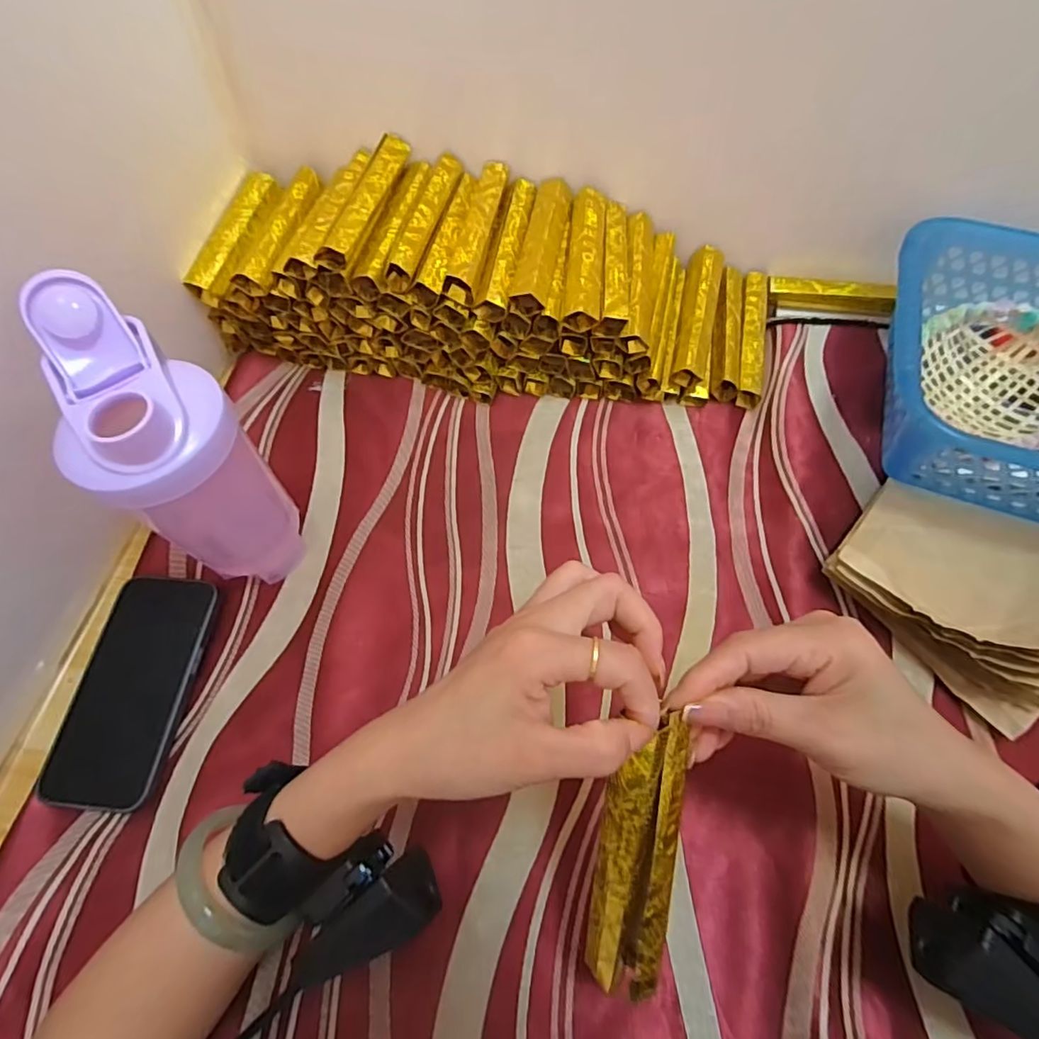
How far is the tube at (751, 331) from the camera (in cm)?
48.4
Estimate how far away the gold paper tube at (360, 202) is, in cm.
42.3
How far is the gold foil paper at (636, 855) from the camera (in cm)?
23.7
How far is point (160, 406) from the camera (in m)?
0.310
